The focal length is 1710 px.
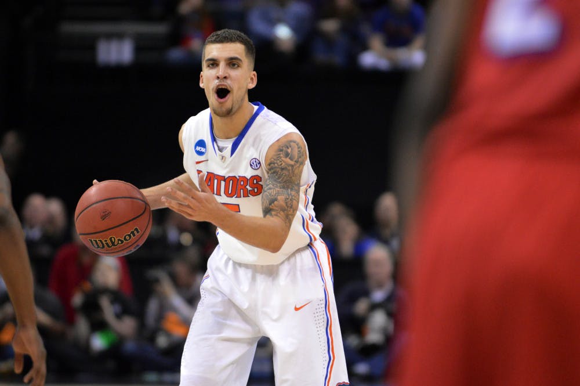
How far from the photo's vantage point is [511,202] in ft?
10.7

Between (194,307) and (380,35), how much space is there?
21.5 ft

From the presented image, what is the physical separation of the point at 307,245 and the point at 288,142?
2.29 feet

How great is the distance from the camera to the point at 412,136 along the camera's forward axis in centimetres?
331

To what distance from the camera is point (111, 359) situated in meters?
17.6

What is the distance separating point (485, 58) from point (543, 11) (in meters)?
0.19

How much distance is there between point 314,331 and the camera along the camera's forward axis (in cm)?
911

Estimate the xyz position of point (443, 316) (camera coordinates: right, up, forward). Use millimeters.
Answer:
(294, -236, 3262)

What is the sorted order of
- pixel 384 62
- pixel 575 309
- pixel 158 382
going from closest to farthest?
pixel 575 309 < pixel 158 382 < pixel 384 62

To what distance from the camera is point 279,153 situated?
910cm

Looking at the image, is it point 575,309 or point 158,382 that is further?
point 158,382

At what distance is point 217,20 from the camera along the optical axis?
2441cm

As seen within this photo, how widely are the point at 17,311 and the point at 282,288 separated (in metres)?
1.89

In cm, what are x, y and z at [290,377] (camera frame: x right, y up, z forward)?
(0, -97, 898)

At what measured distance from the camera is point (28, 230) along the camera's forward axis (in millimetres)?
20641

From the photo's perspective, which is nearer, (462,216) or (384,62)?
(462,216)

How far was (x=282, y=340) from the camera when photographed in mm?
9062

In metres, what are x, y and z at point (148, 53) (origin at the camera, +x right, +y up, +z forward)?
(-2.06, 2.03, 24.94)

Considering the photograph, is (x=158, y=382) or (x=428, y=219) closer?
(x=428, y=219)

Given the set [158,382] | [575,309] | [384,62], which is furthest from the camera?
[384,62]

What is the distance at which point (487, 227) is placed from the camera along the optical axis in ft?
10.7

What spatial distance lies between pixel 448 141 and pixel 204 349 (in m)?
5.93

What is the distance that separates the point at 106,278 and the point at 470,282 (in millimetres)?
14956
